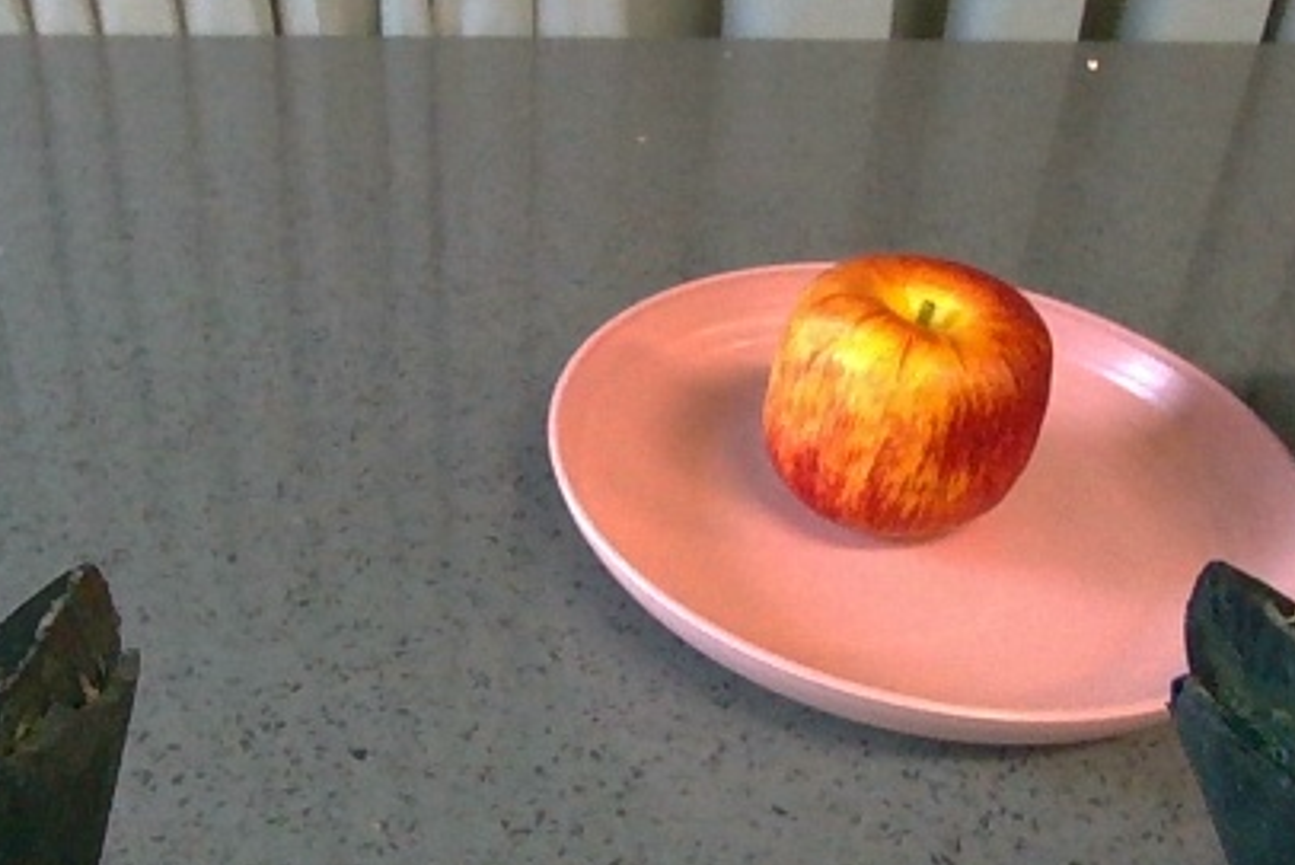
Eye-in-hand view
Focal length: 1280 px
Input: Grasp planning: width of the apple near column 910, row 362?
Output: 0.066 m
